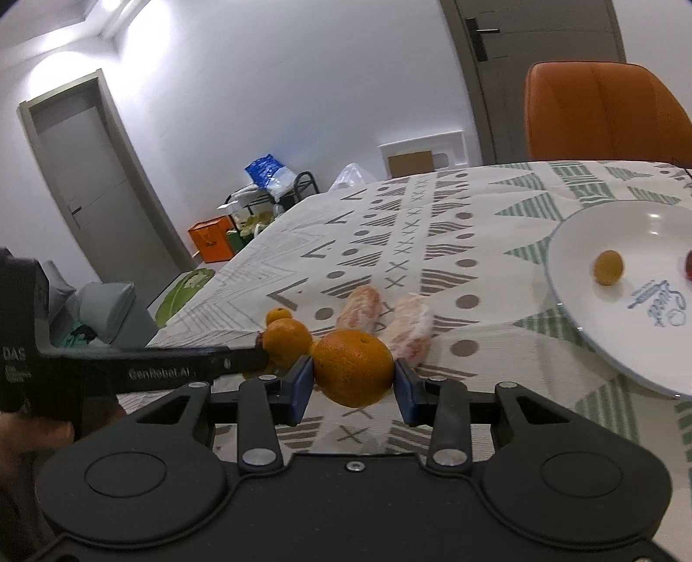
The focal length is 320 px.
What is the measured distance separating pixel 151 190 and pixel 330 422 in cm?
272.6

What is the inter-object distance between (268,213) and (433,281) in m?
1.931

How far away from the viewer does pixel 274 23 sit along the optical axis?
1365mm

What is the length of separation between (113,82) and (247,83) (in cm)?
137.0

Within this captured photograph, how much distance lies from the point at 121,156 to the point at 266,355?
276.4 centimetres

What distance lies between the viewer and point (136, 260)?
7.444ft

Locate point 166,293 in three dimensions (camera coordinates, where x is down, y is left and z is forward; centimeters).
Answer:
(10.1, 150.4, 243.1)

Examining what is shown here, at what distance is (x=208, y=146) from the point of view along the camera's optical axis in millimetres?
2048

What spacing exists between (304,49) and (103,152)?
71.40 inches

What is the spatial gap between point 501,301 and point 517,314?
0.019m

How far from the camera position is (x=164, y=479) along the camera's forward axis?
4.4cm

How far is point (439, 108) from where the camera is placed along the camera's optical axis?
4.638 feet

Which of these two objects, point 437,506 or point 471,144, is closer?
point 437,506

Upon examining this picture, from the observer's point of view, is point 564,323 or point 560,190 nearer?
point 564,323

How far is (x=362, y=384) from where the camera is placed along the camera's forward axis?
118mm

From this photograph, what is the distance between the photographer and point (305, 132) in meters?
1.765

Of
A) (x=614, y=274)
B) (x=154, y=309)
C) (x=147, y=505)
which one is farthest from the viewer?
(x=154, y=309)

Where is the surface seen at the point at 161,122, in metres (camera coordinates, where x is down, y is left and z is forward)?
(-1.245, 1.462, 2.040)

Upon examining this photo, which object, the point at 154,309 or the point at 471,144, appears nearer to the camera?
the point at 471,144

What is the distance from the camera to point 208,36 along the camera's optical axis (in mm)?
1500

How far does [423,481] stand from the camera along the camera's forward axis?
0.162 feet

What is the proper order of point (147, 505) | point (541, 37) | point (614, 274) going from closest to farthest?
1. point (147, 505)
2. point (614, 274)
3. point (541, 37)

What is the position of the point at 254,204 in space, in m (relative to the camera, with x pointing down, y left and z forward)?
(-0.502, 0.600, 2.037)
